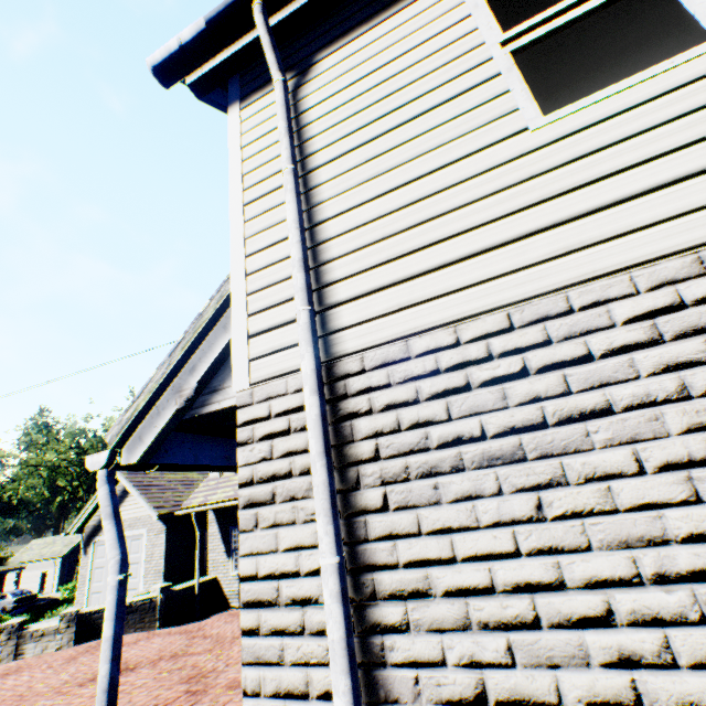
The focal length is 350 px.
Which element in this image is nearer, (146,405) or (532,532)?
(532,532)

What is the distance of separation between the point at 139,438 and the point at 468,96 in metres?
3.26

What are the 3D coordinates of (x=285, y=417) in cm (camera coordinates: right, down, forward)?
(-40, 38, 206)

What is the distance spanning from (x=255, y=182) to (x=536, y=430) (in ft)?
8.79

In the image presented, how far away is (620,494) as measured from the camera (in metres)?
1.35

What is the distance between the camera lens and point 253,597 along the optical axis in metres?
1.81

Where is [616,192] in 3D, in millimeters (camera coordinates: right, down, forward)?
(1258, -767, 1688)

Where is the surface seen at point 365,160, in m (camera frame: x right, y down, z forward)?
(0.09, -1.32, 2.42)

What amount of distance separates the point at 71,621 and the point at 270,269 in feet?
43.4

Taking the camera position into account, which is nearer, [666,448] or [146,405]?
[666,448]

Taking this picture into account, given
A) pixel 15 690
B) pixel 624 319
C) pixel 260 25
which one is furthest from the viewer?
pixel 15 690

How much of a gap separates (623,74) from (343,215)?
4.19m

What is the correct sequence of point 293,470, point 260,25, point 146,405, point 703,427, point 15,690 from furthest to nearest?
point 15,690
point 260,25
point 146,405
point 293,470
point 703,427

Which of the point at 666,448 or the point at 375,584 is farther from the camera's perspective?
the point at 375,584

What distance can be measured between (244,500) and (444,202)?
6.77ft

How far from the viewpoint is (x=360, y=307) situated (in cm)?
208

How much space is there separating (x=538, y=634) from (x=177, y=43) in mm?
4910

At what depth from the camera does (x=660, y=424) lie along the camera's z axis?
136 centimetres

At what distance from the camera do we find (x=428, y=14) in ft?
8.57

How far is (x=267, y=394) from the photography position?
216 centimetres

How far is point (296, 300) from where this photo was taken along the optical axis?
2.13 m

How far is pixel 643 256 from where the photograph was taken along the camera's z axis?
1558 millimetres

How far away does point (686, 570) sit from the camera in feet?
3.98
